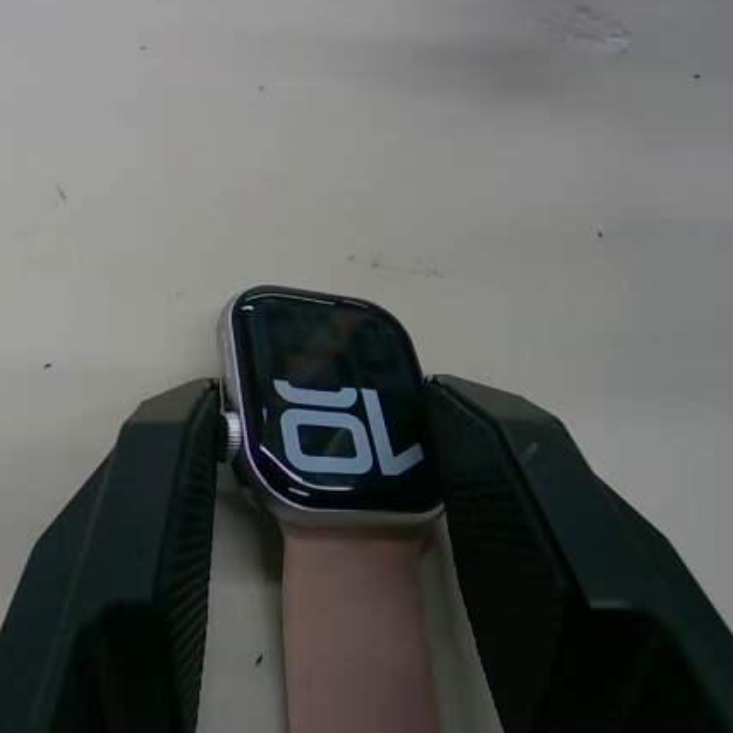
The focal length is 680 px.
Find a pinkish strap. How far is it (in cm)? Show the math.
Pixel: (361, 684)
Endpoints: (284, 635), (424, 635)
Size in pixels = 424 − 284 = 140 px
Physical size ≈ 1.9 cm
Distance = focal length × physical size ÷ size in pixels = 680 × 1.9 ÷ 140 = 9.2 cm
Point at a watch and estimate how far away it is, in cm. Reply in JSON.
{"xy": [321, 380], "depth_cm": 10.1}
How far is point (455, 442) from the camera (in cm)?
8.7
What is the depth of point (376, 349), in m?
0.107
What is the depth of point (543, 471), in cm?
6.9
